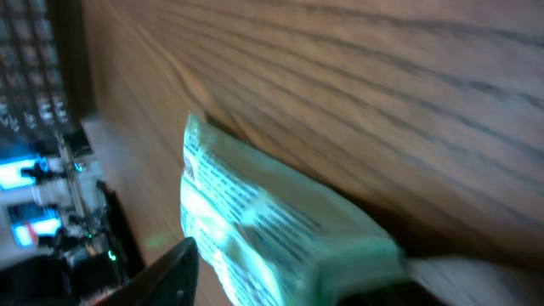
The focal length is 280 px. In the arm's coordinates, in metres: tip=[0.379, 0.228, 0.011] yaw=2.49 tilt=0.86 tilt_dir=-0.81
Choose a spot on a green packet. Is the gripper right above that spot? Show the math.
Green packet: at (295, 247)
Where the gripper would land: (268, 253)
Offset right in the picture ~ 0.015 m
Offset up in the picture ~ 0.012 m
Picture right, in the arm's axes = (cos(yaw), sin(yaw)) = (cos(2.49), sin(2.49)) = (-0.795, 0.606)
Picture up, in the arm's axes = (-sin(yaw), cos(yaw)) = (-0.606, -0.795)
Move = offset right * picture right + offset up * picture up = 0.015 * (-0.795, 0.606) + 0.012 * (-0.606, -0.795) = (-0.019, 0.000) m
New position = tip + move = (0.379, 0.228) + (-0.019, 0.000) = (0.360, 0.228) m
Length of the move = sqrt((-0.019)**2 + 0.000**2) = 0.019 m
Lined up (within 0.02 m)? 0.019 < 0.02, so yes
